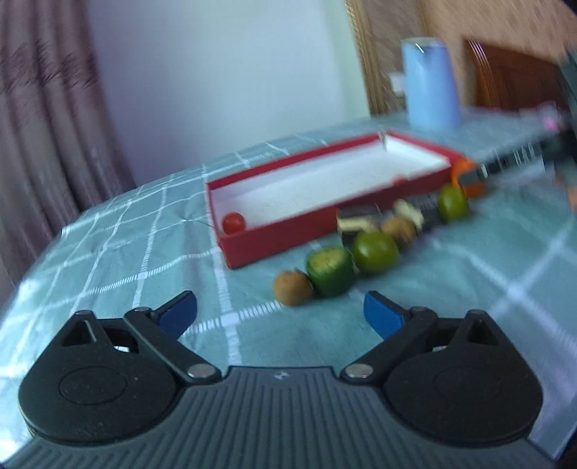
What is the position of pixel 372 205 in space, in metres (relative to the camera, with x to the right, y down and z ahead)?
(0.090, -0.023, 0.254)

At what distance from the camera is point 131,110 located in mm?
1095

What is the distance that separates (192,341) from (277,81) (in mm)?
1190

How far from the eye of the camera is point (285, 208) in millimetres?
326

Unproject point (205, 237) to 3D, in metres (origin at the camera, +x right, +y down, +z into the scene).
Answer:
(-0.089, 0.011, 0.308)

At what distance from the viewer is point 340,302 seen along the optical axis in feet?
0.582

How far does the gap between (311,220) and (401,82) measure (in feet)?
3.706

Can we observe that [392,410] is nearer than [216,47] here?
Yes

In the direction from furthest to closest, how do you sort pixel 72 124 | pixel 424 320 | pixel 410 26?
pixel 410 26, pixel 72 124, pixel 424 320

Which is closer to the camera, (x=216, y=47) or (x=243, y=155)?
(x=243, y=155)

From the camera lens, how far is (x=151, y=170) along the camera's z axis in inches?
49.44

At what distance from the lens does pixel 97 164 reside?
1.021m

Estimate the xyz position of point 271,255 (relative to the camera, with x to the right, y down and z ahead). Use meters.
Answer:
(-0.009, 0.025, 0.246)

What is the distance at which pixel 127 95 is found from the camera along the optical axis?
1055 mm

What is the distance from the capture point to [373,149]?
1.451 ft

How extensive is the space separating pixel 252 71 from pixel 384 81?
0.594 meters

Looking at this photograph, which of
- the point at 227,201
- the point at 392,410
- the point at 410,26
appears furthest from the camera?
the point at 410,26

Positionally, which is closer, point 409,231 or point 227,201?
point 409,231

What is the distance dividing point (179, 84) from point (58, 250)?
3.218ft

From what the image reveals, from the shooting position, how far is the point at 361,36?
0.894m

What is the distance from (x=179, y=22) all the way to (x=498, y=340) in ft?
4.667

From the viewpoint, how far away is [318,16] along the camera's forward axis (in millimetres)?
934

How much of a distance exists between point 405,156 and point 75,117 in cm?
128.2
